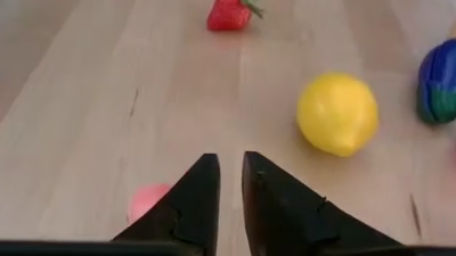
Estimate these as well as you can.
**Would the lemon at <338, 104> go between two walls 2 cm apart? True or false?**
false

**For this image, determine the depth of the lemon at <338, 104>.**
around 196 mm

